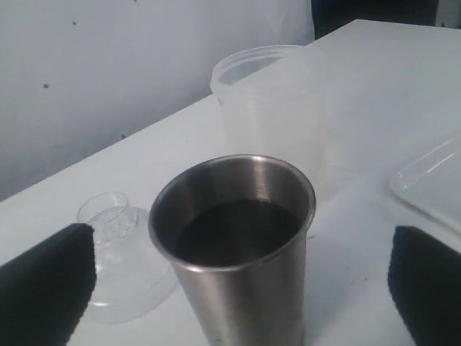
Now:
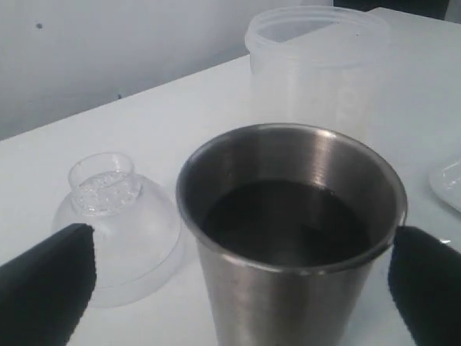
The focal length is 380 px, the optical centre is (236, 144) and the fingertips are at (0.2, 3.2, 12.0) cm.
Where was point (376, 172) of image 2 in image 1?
[296, 182]
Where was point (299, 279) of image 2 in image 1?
[243, 273]
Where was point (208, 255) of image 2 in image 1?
[179, 268]
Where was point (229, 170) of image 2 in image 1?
[192, 200]
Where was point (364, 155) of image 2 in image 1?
[287, 170]
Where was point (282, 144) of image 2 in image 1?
[229, 172]
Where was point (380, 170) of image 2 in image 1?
[298, 180]
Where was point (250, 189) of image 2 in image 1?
[212, 212]
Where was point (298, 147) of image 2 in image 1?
[241, 173]
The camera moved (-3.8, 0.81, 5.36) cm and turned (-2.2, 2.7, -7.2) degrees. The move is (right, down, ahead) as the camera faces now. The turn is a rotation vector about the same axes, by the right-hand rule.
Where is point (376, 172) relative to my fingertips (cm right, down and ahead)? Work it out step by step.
Match in image 1: (296, 182)
Lens distortion: small
With the camera's turn undone = (296, 182) rotated by (2.2, -2.7, 7.2) degrees = (273, 173)
Parallax in x = 273 - 376 = -103 px
Pixels from centre = 273 - 236 = 37 px
Depth = (focal length * move right - pixels from centre * move ahead) / parallax = (380 * (-3.8) - 37 * 5.36) / (-103) = (-1444 - 198.32) / (-103) = -1642.32 / (-103) = 15.9 cm
Right of the camera = (x - centre x) * depth / focal length = (376 - 236) * 15.9 / 380 = 5.9 cm
Down from the camera = (y - centre y) * depth / focal length = (172 - 144) * 15.9 / 380 = 1.2 cm
Offset = (right, down, depth) - fingertips = (5.9, 1.2, 15.9) - (0.2, 3.2, 12.0) = (5.7, -2.0, 3.9) cm
Between the fingers? no
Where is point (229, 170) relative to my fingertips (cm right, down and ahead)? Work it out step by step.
Match in image 1: (192, 200)
Lens distortion: small
With the camera's turn undone = (192, 200) rotated by (2.2, -2.7, 7.2) degrees = (168, 178)
Parallax in x = 168 - 229 = -61 px
Pixels from centre = 168 - 236 = -68 px
Depth = (focal length * move right - pixels from centre * move ahead) / parallax = (380 * (-3.8) - (-68) * 5.36) / (-61) = (-1444 - (-364.48)) / (-61) = -1079.52 / (-61) = 17.7 cm
Right of the camera = (x - centre x) * depth / focal length = (229 - 236) * 17.7 / 380 = -0.3 cm
Down from the camera = (y - centre y) * depth / focal length = (170 - 144) * 17.7 / 380 = 1.2 cm
Offset = (right, down, depth) - fingertips = (-0.3, 1.2, 17.7) - (0.2, 3.2, 12.0) = (-0.5, -2.0, 5.7) cm
Between the fingers? no
